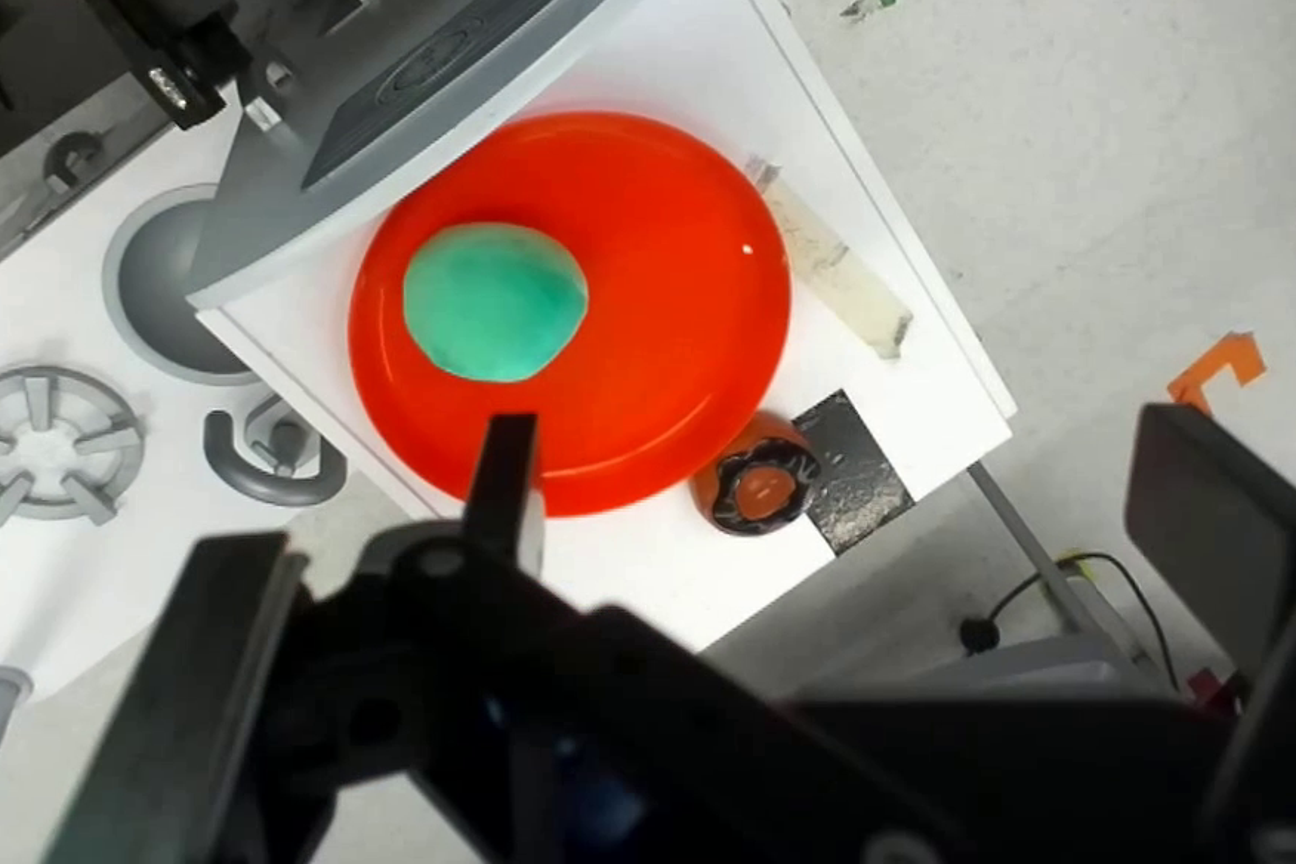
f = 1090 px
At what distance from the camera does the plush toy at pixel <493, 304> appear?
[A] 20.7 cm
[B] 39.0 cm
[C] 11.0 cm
[B]
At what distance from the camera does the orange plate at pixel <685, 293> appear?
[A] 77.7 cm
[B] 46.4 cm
[B]
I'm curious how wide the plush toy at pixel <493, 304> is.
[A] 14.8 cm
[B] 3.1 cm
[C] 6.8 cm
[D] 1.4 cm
[C]
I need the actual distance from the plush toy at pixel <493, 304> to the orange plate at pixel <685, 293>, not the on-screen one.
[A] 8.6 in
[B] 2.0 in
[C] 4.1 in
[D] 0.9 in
[C]
